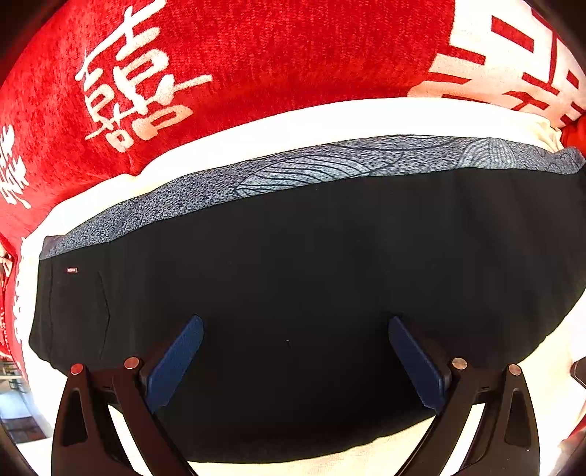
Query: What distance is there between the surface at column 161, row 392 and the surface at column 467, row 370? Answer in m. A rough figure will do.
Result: about 0.12 meters
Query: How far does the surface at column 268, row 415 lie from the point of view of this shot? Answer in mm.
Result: about 107 millimeters
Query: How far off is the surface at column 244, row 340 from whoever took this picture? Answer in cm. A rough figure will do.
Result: about 13 centimeters
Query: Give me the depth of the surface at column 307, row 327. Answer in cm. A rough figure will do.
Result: about 13 centimeters
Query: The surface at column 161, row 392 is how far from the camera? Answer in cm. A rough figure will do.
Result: about 6 centimeters
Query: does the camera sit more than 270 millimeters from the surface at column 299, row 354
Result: no
